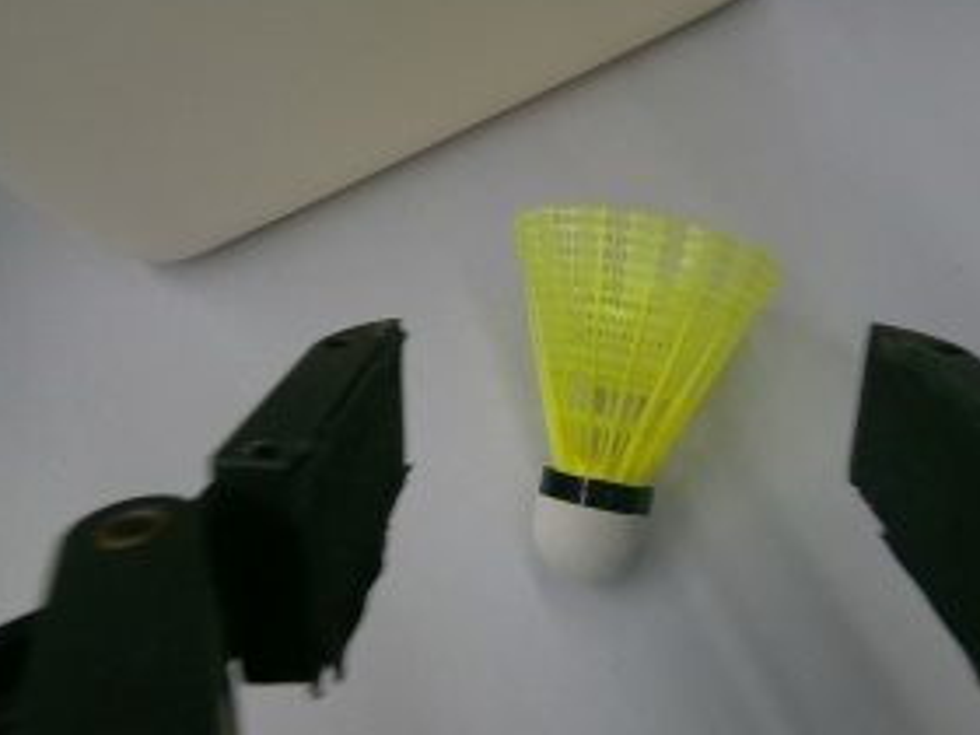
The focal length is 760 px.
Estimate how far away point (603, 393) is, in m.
0.171
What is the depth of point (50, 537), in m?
0.209
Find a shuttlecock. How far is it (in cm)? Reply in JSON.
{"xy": [645, 288], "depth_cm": 17.3}
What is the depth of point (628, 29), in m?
0.232
